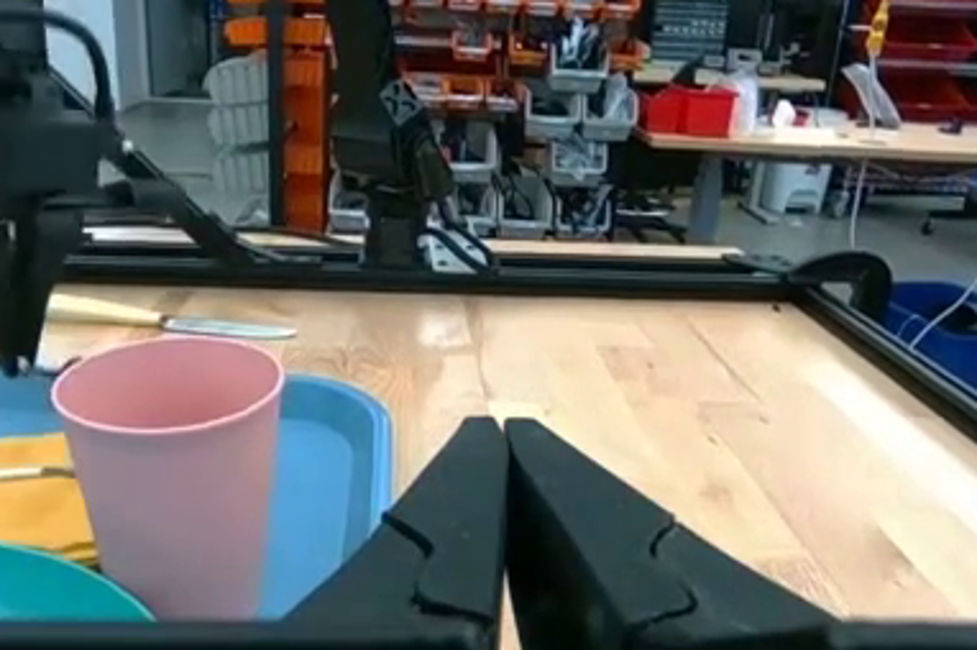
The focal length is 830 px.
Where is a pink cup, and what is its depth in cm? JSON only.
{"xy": [170, 403], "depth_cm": 31.6}
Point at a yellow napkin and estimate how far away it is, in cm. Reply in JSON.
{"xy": [29, 513], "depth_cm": 37.0}
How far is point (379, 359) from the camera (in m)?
0.569
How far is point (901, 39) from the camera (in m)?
3.579
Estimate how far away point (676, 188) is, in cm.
252.0
